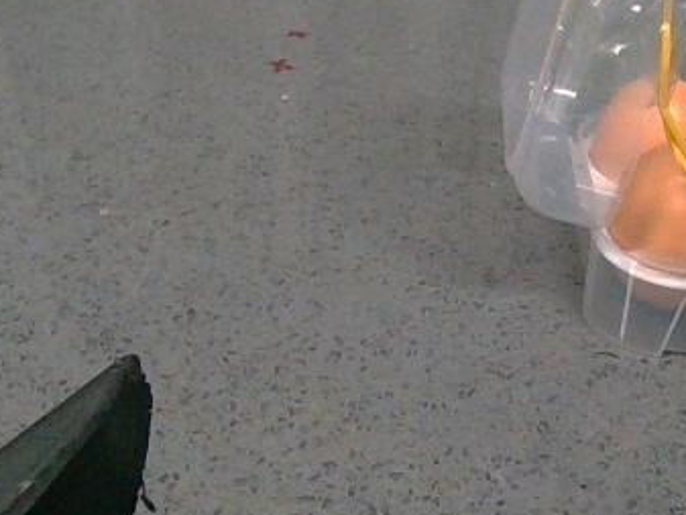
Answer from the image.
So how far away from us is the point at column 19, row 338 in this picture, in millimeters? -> Approx. 251 millimeters.
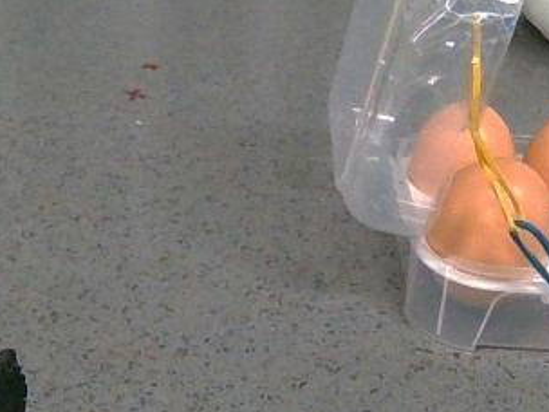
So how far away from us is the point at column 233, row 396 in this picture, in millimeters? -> Approx. 224 millimeters.
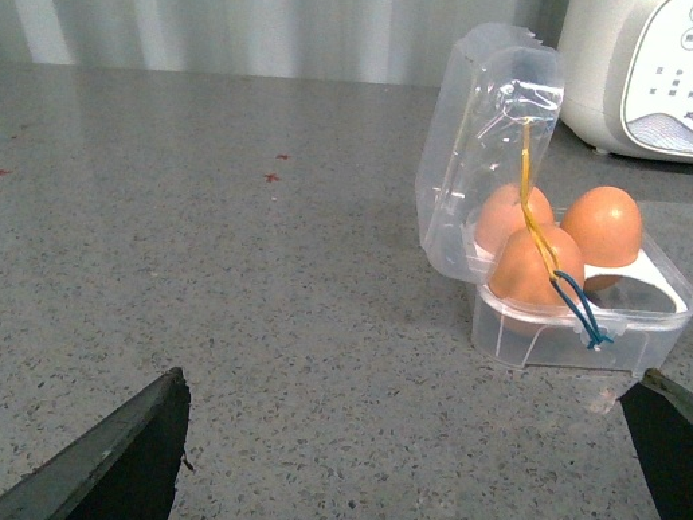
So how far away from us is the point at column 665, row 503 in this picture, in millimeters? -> Approx. 88 millimeters.
